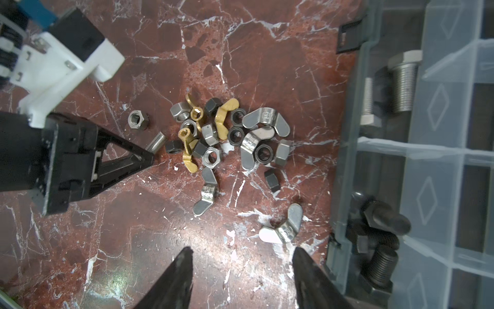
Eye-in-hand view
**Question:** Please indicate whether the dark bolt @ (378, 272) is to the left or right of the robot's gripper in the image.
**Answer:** right

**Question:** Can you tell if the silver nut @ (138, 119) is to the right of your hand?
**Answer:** no

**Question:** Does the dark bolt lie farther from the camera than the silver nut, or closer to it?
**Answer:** closer

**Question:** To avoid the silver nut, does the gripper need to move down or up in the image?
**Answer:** down

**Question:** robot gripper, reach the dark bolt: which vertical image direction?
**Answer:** down

